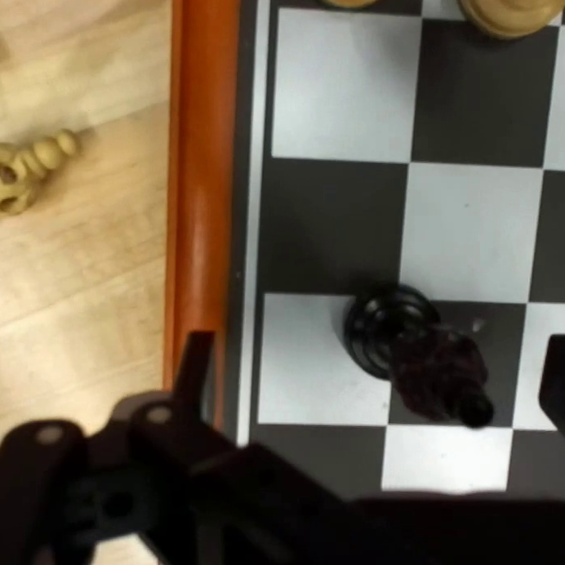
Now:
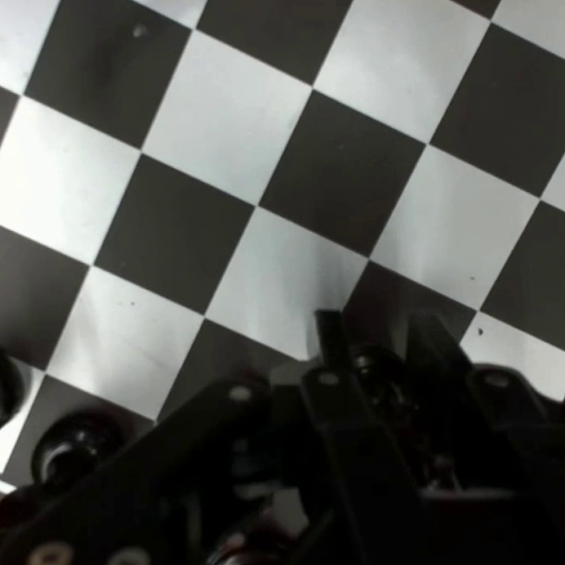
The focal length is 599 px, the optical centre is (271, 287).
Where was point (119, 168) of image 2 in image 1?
[496, 450]
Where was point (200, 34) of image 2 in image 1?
[534, 305]
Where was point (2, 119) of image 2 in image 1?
[375, 453]
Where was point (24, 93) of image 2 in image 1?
[389, 422]
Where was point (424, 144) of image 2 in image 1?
out of view
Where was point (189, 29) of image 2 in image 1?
[523, 304]
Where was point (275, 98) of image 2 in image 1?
out of view
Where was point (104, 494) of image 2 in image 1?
on the gripper
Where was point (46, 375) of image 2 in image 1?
out of view
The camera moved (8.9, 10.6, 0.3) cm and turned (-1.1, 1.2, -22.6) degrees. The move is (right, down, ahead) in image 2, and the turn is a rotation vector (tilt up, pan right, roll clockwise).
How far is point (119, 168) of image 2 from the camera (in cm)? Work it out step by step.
Match in image 1: (496, 450)
Lens distortion: small
Corrected for the turn = (496, 450) rotated by (1.1, -1.2, 22.6) degrees = (404, 507)
Parallax in y = 507 − 168 = 339 px
Pixels from centre = 507 − 287 = 220 px
Depth = (focal length × move down − pixels from centre × move ahead) / parallax = (599 × 10.6 − 220 × 0.3) / 339 = (6349.4 − 66) / 339 = 6283.4 / 339 = 18.5 cm
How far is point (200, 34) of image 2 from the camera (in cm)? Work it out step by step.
Match in image 1: (534, 305)
Lens distortion: small
Corrected for the turn = (534, 305) rotated by (1.1, -1.2, 22.6) degrees = (494, 390)
Parallax in y = 390 − 34 = 356 px
Pixels from centre = 390 − 287 = 103 px
Depth = (focal length × move down − pixels from centre × move ahead) / parallax = (599 × 10.6 − 103 × 0.3) / 356 = (6349.4 − 30.9) / 356 = 6318.5 / 356 = 17.7 cm
